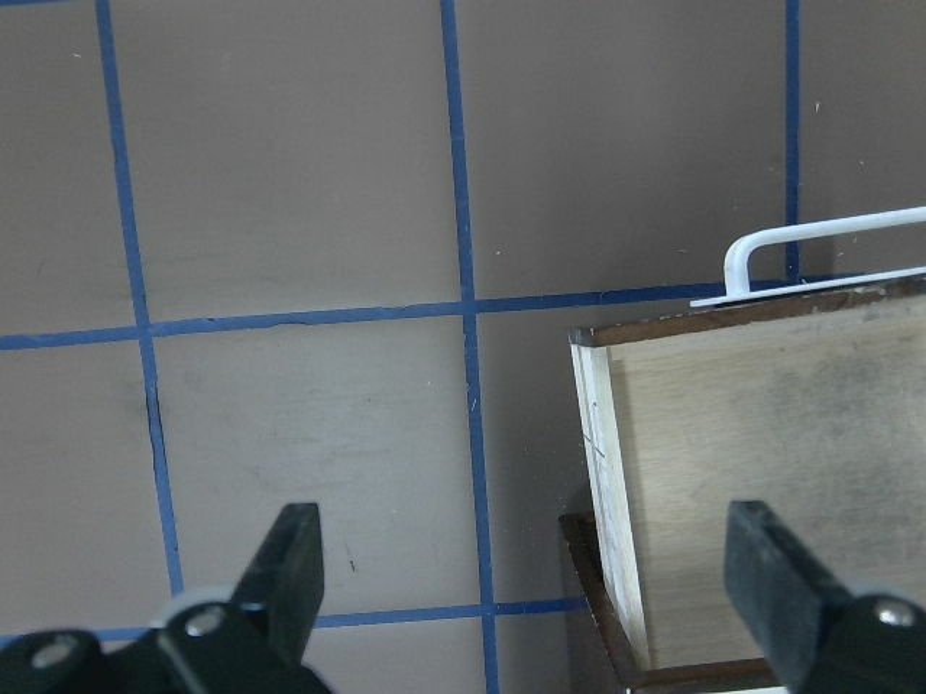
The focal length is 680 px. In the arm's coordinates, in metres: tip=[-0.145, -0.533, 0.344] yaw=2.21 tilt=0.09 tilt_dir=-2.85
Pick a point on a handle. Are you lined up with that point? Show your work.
Handle: pixel (865, 223)
Going straight down, the gripper lands at: (486, 342)
Error right in the picture ~ 0.192 m
Error up in the picture ~ 0.075 m
Picture right, in the arm's axes = (cos(yaw), sin(yaw)) = (cos(2.21), sin(2.21)) = (-0.597, 0.803)
Picture up, in the arm's axes = (-sin(yaw), cos(yaw)) = (-0.803, -0.597)
Move = error right * picture right + error up * picture up = 0.192 * (-0.597, 0.803) + 0.075 * (-0.803, -0.597) = (-0.175, 0.109) m
New position = tip + move = (-0.145, -0.533) + (-0.175, 0.109) = (-0.320, -0.424) m
Distance to move = sqrt((-0.175)**2 + 0.109**2) = 0.206 m
Lined up (within 0.02 m)? 0.206 >= 0.02, so no
